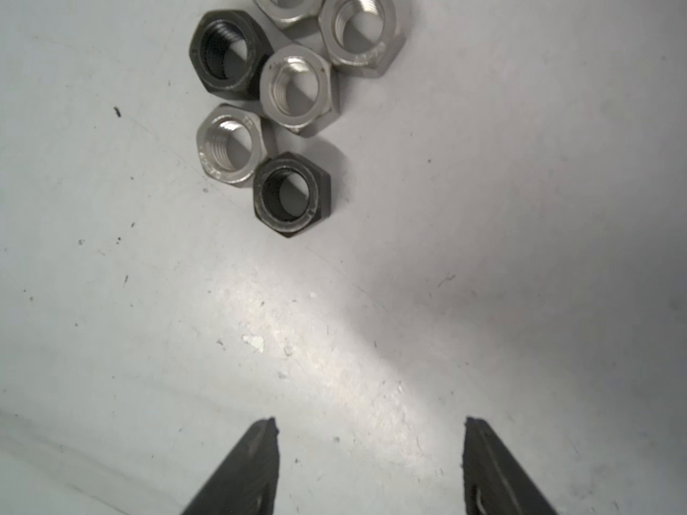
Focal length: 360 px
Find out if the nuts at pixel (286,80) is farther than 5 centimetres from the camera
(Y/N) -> Y
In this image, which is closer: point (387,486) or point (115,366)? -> point (387,486)
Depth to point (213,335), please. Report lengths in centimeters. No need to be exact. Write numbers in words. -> fifteen centimetres
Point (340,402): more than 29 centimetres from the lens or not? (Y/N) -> N
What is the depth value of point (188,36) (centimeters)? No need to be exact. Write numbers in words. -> thirteen centimetres
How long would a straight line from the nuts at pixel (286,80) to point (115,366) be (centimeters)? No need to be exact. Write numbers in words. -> thirteen centimetres
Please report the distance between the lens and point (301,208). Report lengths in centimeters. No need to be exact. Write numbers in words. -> thirteen centimetres
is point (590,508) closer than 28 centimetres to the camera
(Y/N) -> Y
